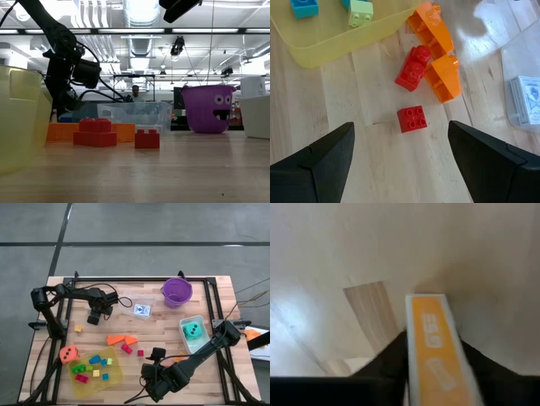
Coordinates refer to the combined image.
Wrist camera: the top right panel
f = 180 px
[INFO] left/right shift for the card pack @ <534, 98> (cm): right: 25.8
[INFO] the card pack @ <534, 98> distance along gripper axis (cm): 21.8
